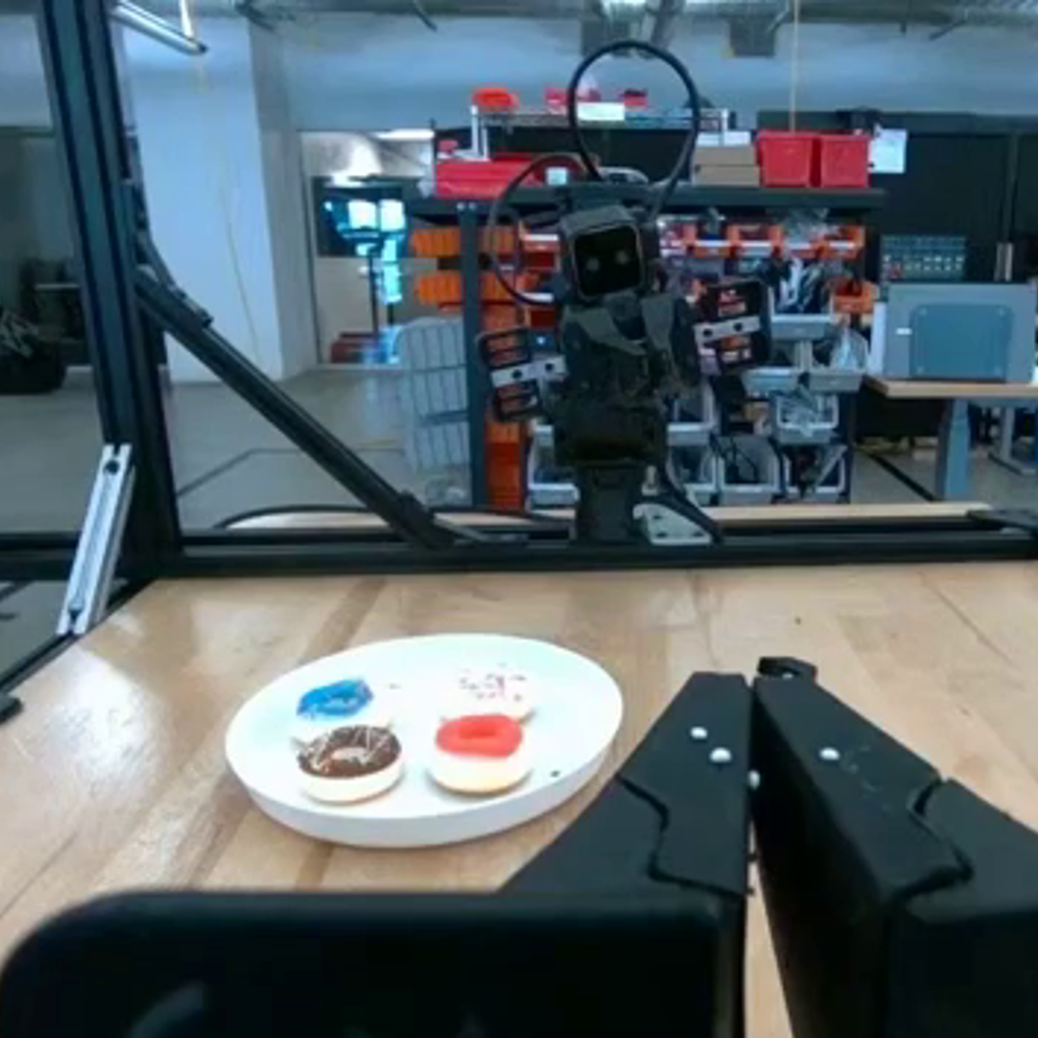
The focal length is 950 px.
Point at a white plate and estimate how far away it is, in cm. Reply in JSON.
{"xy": [417, 816], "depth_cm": 39.4}
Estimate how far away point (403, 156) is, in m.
4.979
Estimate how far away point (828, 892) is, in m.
0.073
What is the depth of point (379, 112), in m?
4.914
